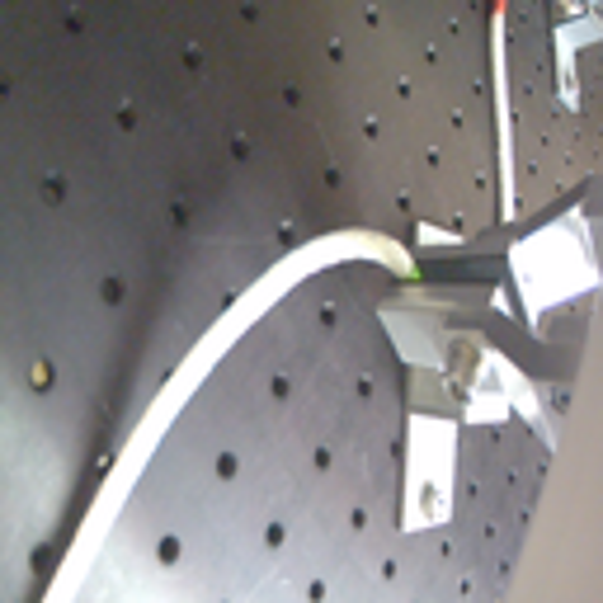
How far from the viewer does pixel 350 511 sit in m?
0.16

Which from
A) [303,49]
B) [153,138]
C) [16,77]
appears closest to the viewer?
[16,77]

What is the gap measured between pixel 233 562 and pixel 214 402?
0.121 feet

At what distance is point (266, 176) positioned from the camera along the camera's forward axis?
0.487ft

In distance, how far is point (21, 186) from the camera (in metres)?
0.11

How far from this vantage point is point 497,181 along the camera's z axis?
0.22m

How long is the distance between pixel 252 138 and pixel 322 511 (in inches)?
3.62

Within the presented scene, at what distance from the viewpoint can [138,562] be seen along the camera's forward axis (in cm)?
12.1

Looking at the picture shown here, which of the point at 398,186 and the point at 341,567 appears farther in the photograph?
the point at 398,186

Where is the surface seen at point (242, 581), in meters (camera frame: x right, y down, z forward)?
(-0.016, 0.063, 0.139)

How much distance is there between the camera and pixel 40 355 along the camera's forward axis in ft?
0.36

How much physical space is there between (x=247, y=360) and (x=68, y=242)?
0.06 m

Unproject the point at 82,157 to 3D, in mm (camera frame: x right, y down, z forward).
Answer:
(-55, -27, 116)

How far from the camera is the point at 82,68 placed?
0.12 metres

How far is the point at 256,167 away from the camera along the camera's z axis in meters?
0.15

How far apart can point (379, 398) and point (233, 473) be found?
59 mm

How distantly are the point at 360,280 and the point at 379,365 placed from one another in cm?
2.4

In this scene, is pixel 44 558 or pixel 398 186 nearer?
pixel 44 558

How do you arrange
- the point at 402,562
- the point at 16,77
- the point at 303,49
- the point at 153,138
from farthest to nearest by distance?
the point at 402,562
the point at 303,49
the point at 153,138
the point at 16,77

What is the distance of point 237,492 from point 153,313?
46mm

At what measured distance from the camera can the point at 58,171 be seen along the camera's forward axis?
0.11 m

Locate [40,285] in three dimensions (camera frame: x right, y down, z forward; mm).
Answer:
(-63, -3, 110)

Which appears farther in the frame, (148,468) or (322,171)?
(322,171)
